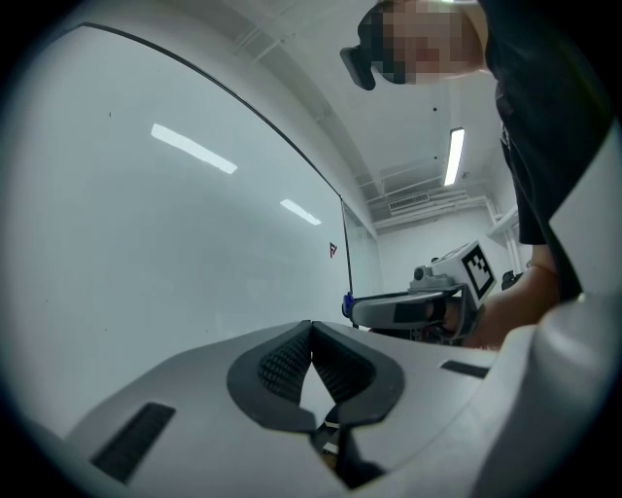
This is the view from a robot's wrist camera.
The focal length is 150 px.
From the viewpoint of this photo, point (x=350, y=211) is 2.1 meters away.
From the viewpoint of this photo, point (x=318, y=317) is 0.4 meters away.
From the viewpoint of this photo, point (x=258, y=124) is 0.3 meters away.
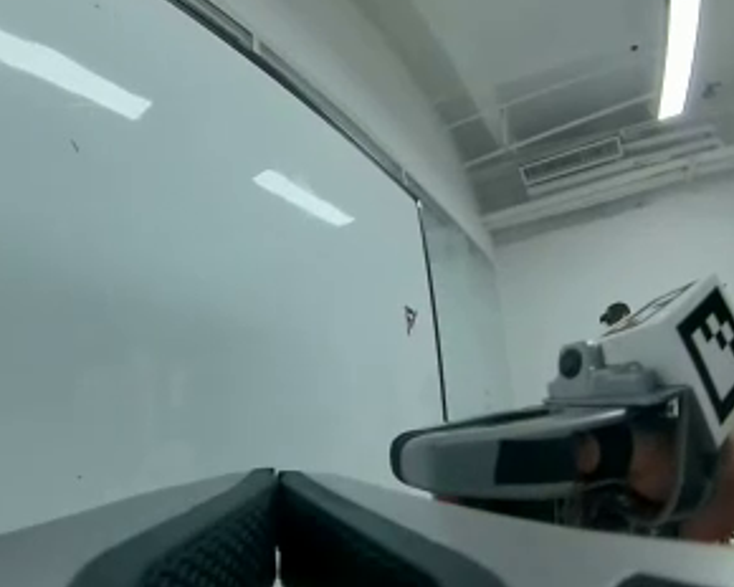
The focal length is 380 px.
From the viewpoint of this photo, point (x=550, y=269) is 3.9 meters away.
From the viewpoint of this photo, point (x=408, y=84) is 2.6 meters away.
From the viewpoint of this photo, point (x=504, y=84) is 2.9 meters away.
